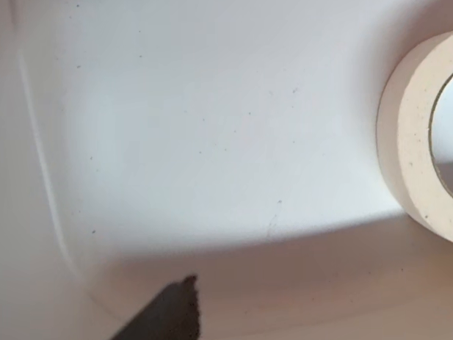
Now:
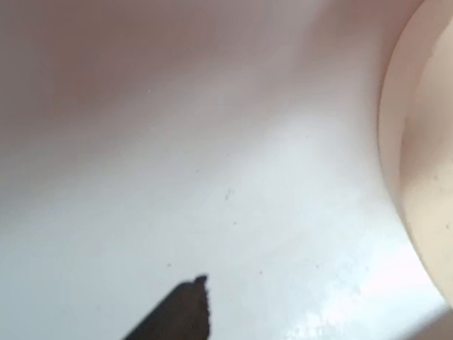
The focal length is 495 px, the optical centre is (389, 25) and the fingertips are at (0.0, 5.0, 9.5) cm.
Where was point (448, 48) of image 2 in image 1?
[432, 59]
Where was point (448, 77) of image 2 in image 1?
[429, 72]
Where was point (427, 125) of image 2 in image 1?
[412, 99]
